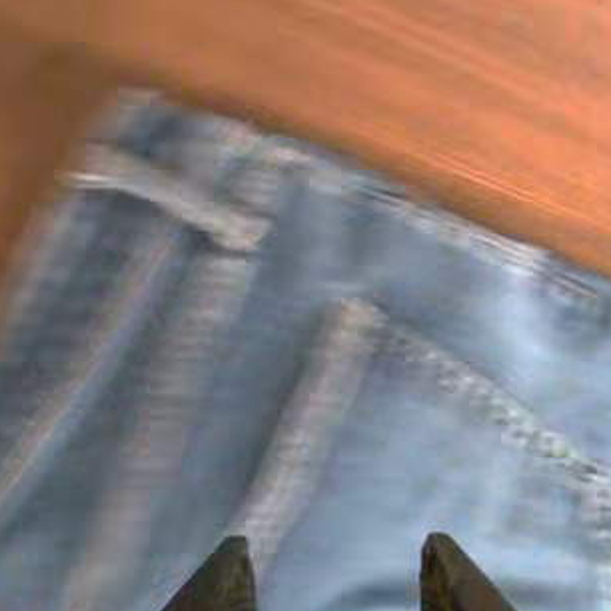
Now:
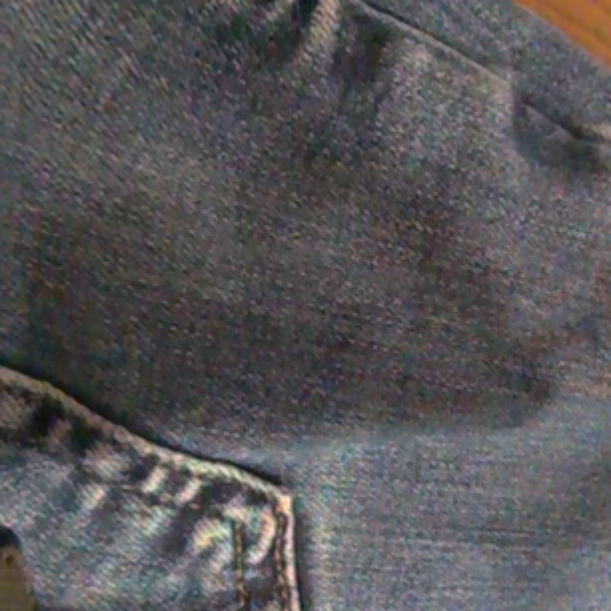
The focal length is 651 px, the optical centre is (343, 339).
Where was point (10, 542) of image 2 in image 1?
on the gripper
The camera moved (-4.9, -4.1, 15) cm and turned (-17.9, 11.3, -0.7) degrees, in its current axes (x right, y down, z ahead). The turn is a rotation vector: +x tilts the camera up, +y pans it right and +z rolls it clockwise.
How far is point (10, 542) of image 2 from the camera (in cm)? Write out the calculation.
In image 1: it moves with the camera, so can't triangulate
Depth by eye ≈ 9.2 cm
